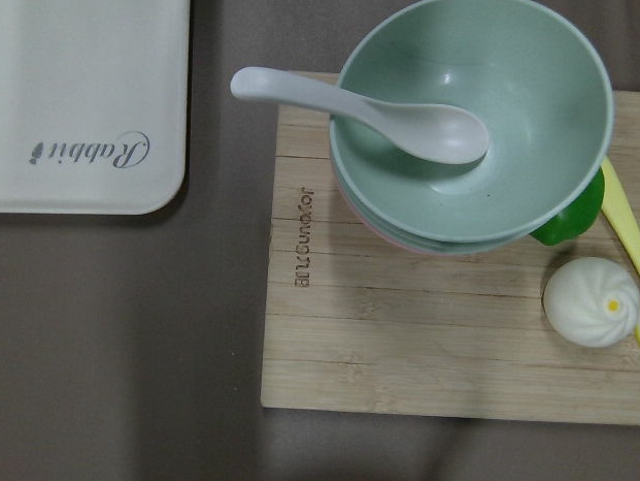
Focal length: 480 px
Query: Where along the depth axis is the point at column 135, row 133, counting from the camera?
Result: 352 mm.
Query: Estimate how far from the lens the point at column 317, row 408 is.
Result: 334 mm.
Query: What depth would a depth sensor at the camera report for the point at column 371, row 127?
Result: 259 mm.
Query: Is the point at column 173, row 92 nearer to the point the photo was taken from than the point at column 508, row 213? Return a boolean.
Result: False
Query: How far is the point at column 109, row 315 from where the picture was taken?
Result: 345 mm.
Query: What is the depth value of the point at column 115, row 161?
Result: 351 mm.
Query: I'm wondering how far the point at column 109, row 315 is from the point at column 135, row 133.
Result: 134 mm.
